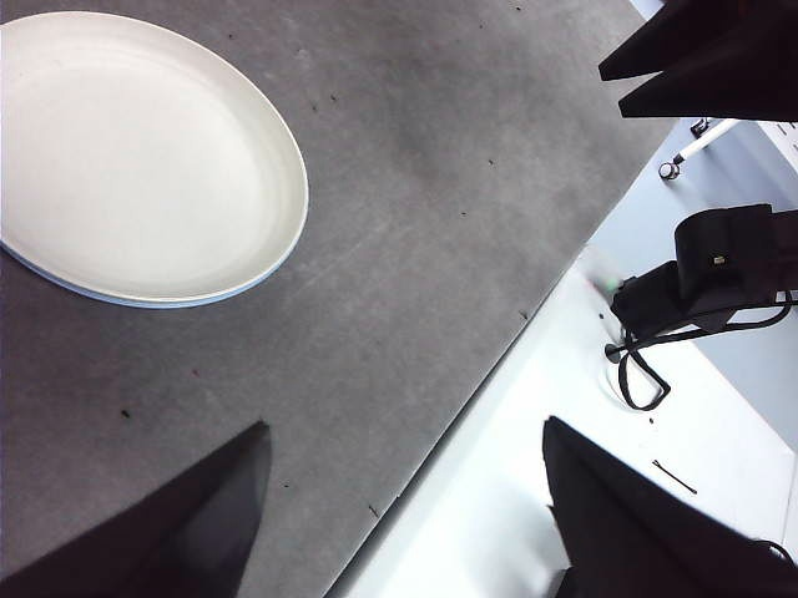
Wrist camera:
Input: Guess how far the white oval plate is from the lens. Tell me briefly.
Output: Roughly 362 millimetres.
